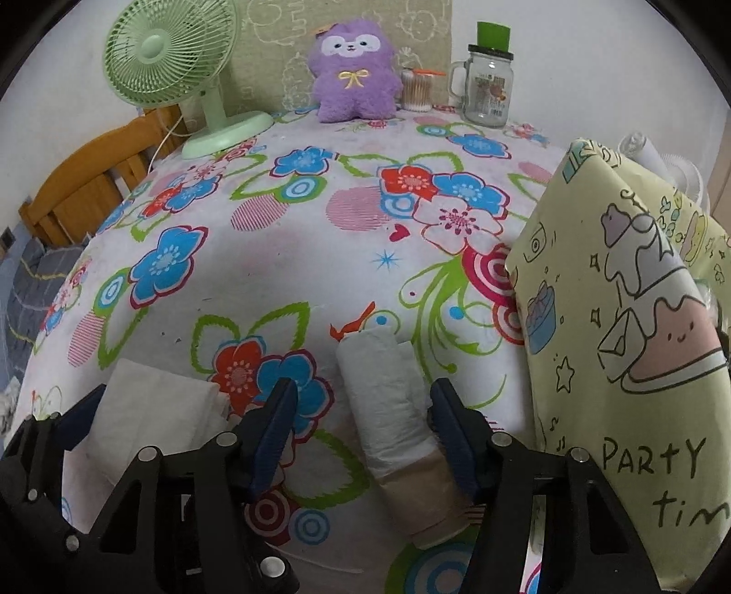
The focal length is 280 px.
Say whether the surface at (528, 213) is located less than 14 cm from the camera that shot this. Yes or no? No
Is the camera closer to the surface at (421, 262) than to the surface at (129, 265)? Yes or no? Yes
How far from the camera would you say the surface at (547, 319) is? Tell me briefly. Maybe 10.2 cm.
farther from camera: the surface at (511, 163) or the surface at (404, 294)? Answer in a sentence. It's the surface at (511, 163).
